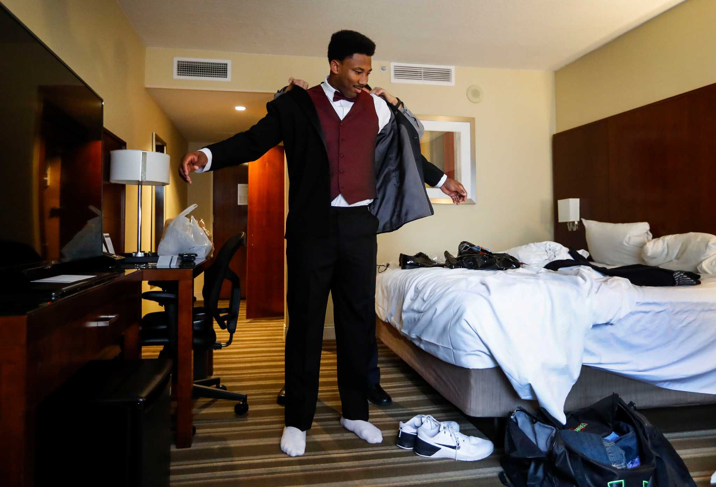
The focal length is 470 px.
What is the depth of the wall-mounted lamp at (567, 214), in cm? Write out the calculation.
Edge pixels: (569, 198), (569, 231)
Actual span parallel to the image plane ≈ 29.5 cm
Span in pixels = 231 - 198 = 33 px
Depth = focal length * actual span / span in pixels = 470 * 29.5 / 33 = 420.2 cm
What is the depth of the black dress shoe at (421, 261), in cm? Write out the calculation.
Edge pixels: (398, 265), (444, 262)
Actual span parallel to the image plane ≈ 30.6 cm
Span in pixels = sqrt((444 - 398)^2 + (265 - 262)^2) = 46 px
Depth = focal length * actual span / span in pixels = 470 * 30.6 / 46 = 312.7 cm
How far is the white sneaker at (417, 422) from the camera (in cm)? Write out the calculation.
Edge pixels: (397, 446), (456, 422)
Actual span parallel to the image plane ≈ 26.2 cm
Span in pixels = sqrt((456 - 397)^2 + (446 - 422)^2) = 64 px
Depth = focal length * actual span / span in pixels = 470 * 26.2 / 64 = 192.4 cm
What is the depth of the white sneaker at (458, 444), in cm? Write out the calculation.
Edge pixels: (416, 438), (494, 446)
Actual span parallel to the image plane ≈ 30.4 cm
Span in pixels = sqrt((494 - 416)^2 + (446 - 438)^2) = 78 px
Depth = focal length * actual span / span in pixels = 470 * 30.4 / 78 = 183.2 cm
